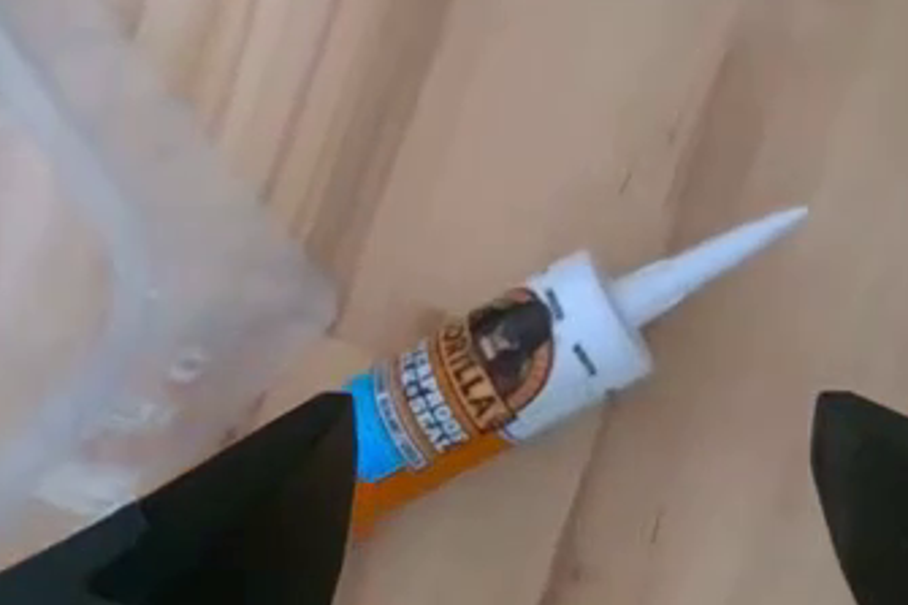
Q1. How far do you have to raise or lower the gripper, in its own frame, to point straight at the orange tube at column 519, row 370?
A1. Shift 2.7 inches down.

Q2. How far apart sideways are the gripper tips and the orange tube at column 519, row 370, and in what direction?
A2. Best guess: 0.3 inches to the left.

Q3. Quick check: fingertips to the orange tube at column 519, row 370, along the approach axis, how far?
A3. Around 6.5 inches to go.

